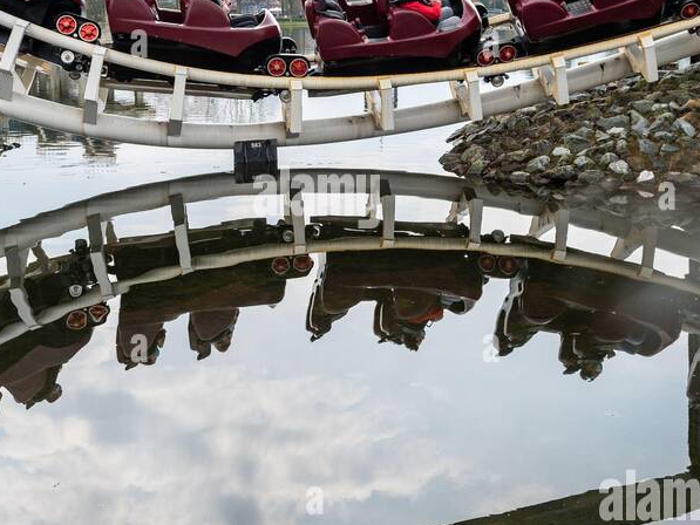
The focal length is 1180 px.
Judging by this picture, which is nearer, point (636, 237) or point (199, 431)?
point (199, 431)

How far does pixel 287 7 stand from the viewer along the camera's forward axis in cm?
5230

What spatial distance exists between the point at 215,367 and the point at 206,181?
20.9 feet

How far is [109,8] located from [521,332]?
5.59m

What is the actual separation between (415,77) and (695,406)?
6073 mm

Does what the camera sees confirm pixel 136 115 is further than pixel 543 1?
Yes

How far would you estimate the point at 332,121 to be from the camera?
11.4 metres

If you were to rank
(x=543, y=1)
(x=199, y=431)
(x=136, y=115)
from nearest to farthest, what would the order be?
1. (x=199, y=431)
2. (x=543, y=1)
3. (x=136, y=115)

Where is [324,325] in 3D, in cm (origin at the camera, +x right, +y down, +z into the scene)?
(-14, 35, 653)

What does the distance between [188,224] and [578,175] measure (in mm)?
3728

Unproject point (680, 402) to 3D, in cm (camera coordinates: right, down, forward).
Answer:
(142, 60, 512)

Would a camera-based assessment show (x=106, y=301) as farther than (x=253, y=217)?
No

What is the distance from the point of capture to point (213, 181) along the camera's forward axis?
12.0m

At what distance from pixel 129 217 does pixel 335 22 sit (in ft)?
8.43

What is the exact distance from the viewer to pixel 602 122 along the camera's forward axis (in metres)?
11.4

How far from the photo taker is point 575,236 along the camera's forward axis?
8.72 meters

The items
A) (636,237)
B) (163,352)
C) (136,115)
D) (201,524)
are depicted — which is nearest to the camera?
(201,524)

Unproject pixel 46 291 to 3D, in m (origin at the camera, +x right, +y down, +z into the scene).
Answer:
(-1.90, 0.18, 7.30)

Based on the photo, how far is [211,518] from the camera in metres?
4.02

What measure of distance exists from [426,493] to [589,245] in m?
4.47

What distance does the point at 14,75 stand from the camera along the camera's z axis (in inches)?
389

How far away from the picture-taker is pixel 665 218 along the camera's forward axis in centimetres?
920

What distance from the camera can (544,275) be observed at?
7.48 m
